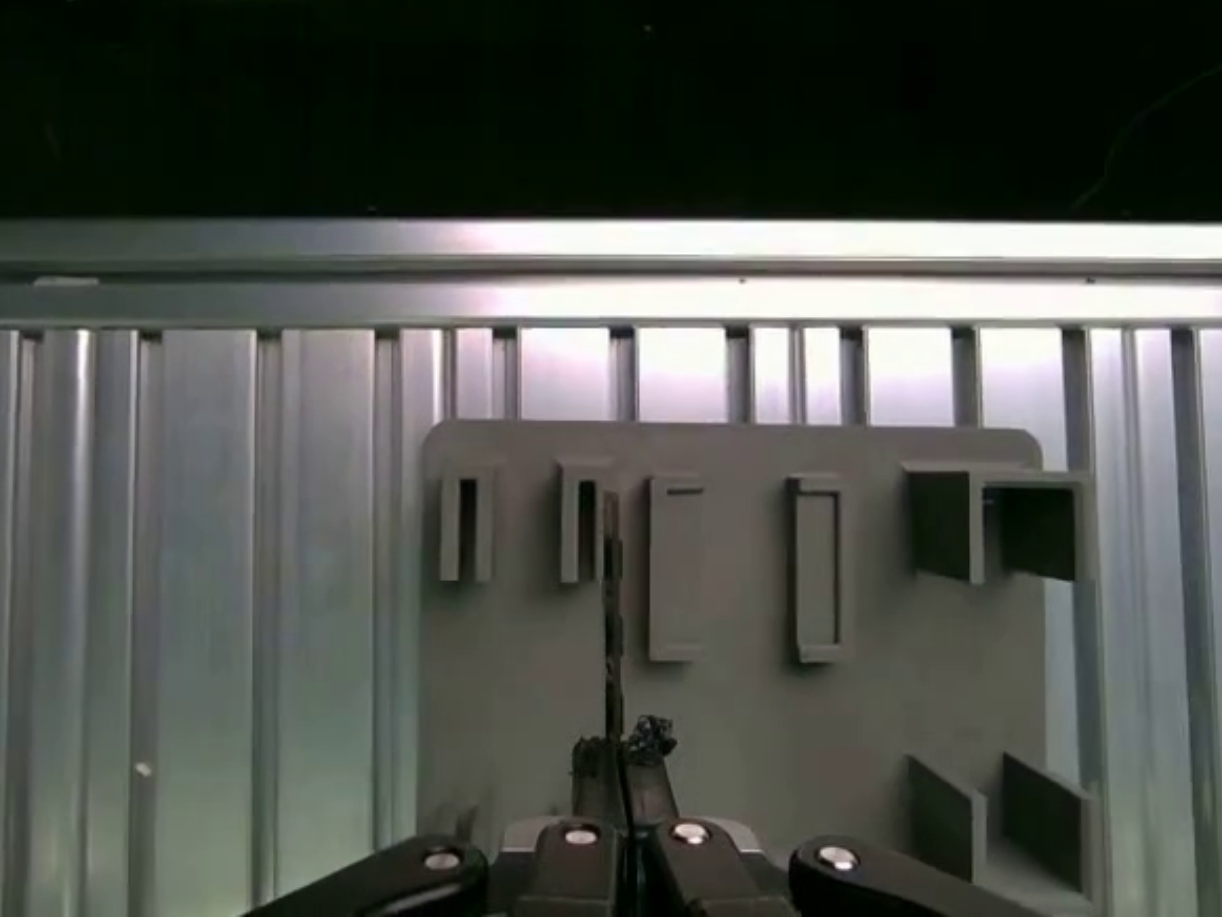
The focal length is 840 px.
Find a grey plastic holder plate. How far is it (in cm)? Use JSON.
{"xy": [833, 610], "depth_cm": 26.5}
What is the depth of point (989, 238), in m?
0.290
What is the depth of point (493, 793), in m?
0.269
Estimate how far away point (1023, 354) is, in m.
0.289
